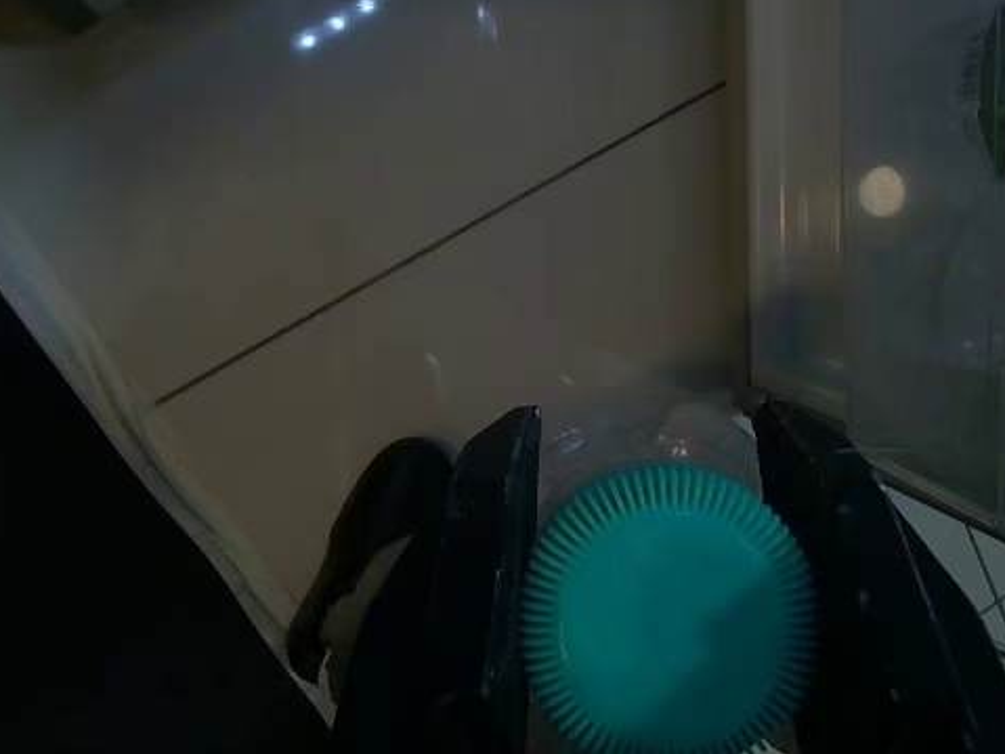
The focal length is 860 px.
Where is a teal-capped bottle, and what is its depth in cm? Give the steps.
Pixel: (666, 616)
Edge pixels: (525, 590), (817, 590)
Size in the image = 817 − 525 = 292 px
Actual size ≈ 2.7 cm
Depth = focal length × actual size ÷ size in the image = 860 × 2.7 ÷ 292 = 8.0 cm
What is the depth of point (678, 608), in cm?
7.8
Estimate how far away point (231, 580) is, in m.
0.668
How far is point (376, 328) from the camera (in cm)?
65.5
